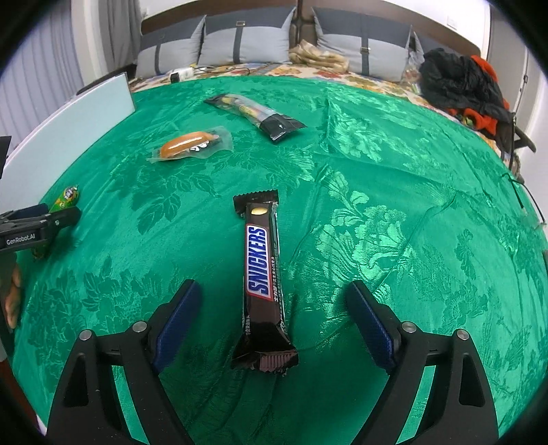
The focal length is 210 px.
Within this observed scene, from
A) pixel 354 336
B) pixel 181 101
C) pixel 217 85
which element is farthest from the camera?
pixel 217 85

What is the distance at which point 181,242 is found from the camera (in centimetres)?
14.2

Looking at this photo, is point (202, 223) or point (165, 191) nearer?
point (202, 223)

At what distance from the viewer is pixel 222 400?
0.081 m

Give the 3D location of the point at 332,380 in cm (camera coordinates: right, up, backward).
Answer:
(3.3, -8.2, -8.8)

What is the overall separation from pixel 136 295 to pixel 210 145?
170 mm

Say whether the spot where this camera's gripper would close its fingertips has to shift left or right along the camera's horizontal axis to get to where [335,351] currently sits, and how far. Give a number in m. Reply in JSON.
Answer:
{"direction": "right", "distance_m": 0.034}

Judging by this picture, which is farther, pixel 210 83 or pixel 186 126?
pixel 210 83

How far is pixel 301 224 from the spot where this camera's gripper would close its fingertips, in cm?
4.8

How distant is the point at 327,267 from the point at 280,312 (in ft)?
0.151

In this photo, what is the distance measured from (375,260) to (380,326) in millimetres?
66

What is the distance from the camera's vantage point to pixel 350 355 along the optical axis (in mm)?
96

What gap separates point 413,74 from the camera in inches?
28.25

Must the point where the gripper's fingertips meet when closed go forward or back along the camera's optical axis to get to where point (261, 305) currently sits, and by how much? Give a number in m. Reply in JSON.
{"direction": "back", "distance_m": 0.032}

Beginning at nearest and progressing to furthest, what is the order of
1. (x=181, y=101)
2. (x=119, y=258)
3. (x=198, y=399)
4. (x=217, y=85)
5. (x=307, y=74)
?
(x=198, y=399) → (x=119, y=258) → (x=181, y=101) → (x=217, y=85) → (x=307, y=74)

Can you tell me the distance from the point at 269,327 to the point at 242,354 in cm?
1.8

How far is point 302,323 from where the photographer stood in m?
0.108

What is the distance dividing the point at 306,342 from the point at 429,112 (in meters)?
0.562

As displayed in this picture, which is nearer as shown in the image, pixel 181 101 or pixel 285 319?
pixel 285 319

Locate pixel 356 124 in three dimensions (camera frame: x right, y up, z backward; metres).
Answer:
(0.119, 0.143, -0.252)

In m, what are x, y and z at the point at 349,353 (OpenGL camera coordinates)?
(0.043, -0.070, -0.096)

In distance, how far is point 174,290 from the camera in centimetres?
12.0

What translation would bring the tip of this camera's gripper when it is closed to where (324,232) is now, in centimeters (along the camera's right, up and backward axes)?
(3.6, 3.2, -1.5)

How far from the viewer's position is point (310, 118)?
25.7 centimetres

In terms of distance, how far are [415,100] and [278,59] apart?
0.753 meters

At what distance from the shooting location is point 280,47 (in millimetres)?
871

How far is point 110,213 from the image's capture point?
0.162m
